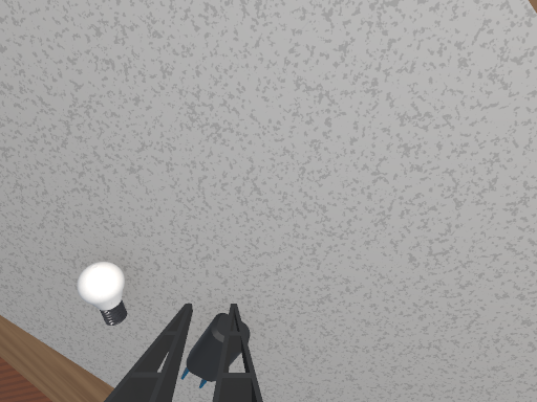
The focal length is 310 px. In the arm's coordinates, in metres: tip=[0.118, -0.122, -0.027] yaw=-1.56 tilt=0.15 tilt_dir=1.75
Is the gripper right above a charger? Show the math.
Charger: pixel (211, 350)
Where the gripper would land: (232, 255)
Error right in the image ~ -0.010 m
Error up in the image ~ -0.050 m
Image right, in the arm's axes = (cos(yaw), sin(yaw)) = (cos(-1.56), sin(-1.56)) = (0.011, -1.000)
Image up, in the arm's axes = (-sin(yaw), cos(yaw)) = (1.000, 0.011)
Move = error right * image right + error up * image up = -0.010 * (0.011, -1.000) + (-0.050) * (1.000, 0.011) = (-0.050, 0.009) m
Target = tip + move = (0.118, -0.122) + (-0.050, 0.009) = (0.068, -0.113) m
Length of the move = sqrt((-0.050)**2 + 0.009**2) = 0.051 m
Lined up (within 0.02 m)? 0.051 >= 0.02, so no
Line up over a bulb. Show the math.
Bulb: pixel (104, 290)
Where the gripper would land: (232, 255)
Error right in the image ~ -0.061 m
Error up in the image ~ -0.014 m
Image right, in the arm's axes = (cos(yaw), sin(yaw)) = (cos(-1.56), sin(-1.56)) = (0.011, -1.000)
Image up, in the arm's axes = (-sin(yaw), cos(yaw)) = (1.000, 0.011)
Move = error right * image right + error up * image up = -0.061 * (0.011, -1.000) + (-0.014) * (1.000, 0.011) = (-0.015, 0.061) m
Target = tip + move = (0.118, -0.122) + (-0.015, 0.061) = (0.103, -0.061) m
Length of the move = sqrt((-0.015)**2 + 0.061**2) = 0.063 m
Lined up to begin with (within 0.02 m)? 0.063 >= 0.02, so no
